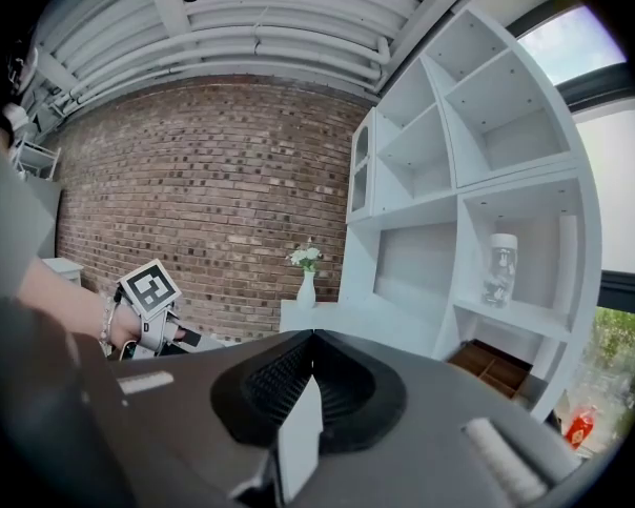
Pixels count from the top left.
At what distance from the camera does pixel <313, 311> appear? Roughly is fine.

About 31 inches.

Give me the range from the camera to pixel <214, 266>. Roughly is fine.

About 35 inches.

What's nearer the camera in this picture, pixel <262, 196> or pixel <431, 238>?

Pixel <431, 238>.

How distant is pixel <222, 330> from pixel <262, 196>? Roughly is fine.

About 37 inches.

What's nearer the camera in this picture, pixel <222, 330> or pixel <417, 326>?

Pixel <417, 326>.

What is the depth value of pixel <398, 313>? Roughly is fine.

About 32 inches.

Kindly provide the distance between pixel <417, 326> and pixel <214, 266>. Roughly is fine.

About 47 inches.

Tell me how far it is between pixel <431, 238> and pixel <398, 313>. Roughly is fine.

About 17 inches.

